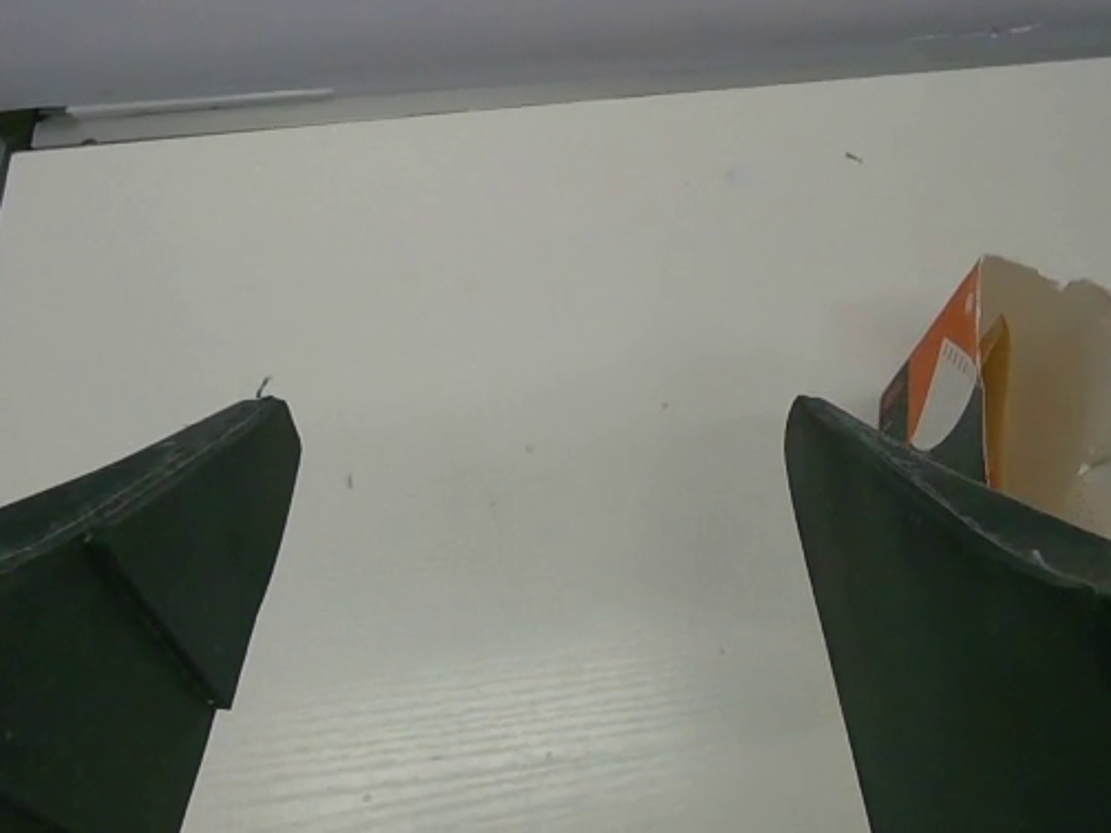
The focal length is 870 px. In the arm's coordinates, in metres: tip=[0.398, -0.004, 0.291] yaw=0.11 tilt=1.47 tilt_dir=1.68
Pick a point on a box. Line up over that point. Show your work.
Box: at (1010, 392)
Spot straight below the gripper: (522, 689)
Gap right in the picture ≈ 0.194 m
Gap up in the picture ≈ 0.099 m
Picture right, in the arm's axes = (cos(yaw), sin(yaw)) = (cos(0.11), sin(0.11)) = (0.994, 0.110)
Picture up, in the arm's axes = (-sin(yaw), cos(yaw)) = (-0.110, 0.994)
Move = gap right × picture right + gap up × picture up = 0.194 × (0.994, 0.110) + 0.099 × (-0.110, 0.994) = (0.182, 0.120) m
New position = tip + move = (0.398, -0.004) + (0.182, 0.120) = (0.580, 0.116) m
Distance to move = √(0.182² + 0.120²) = 0.218 m
Lined up to begin with (within 0.02 m)? 0.218 ≥ 0.02, so no
